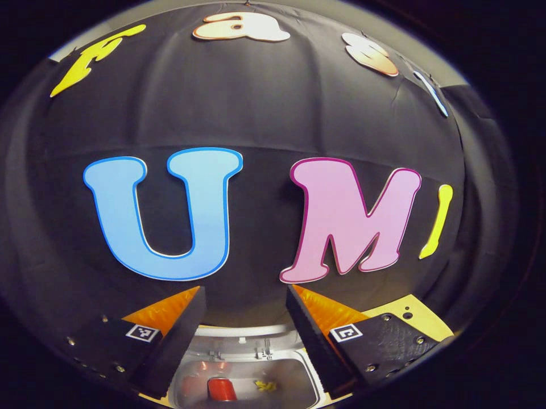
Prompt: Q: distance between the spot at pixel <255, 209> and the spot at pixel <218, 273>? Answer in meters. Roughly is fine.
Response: 0.18 m

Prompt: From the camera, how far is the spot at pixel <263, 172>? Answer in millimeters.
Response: 329 mm

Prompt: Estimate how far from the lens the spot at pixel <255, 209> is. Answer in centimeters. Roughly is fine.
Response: 34 cm

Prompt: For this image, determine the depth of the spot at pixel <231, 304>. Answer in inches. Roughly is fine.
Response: 15 in

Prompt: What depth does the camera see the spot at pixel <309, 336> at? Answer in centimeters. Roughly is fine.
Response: 8 cm

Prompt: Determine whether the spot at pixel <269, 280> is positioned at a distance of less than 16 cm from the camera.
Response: no

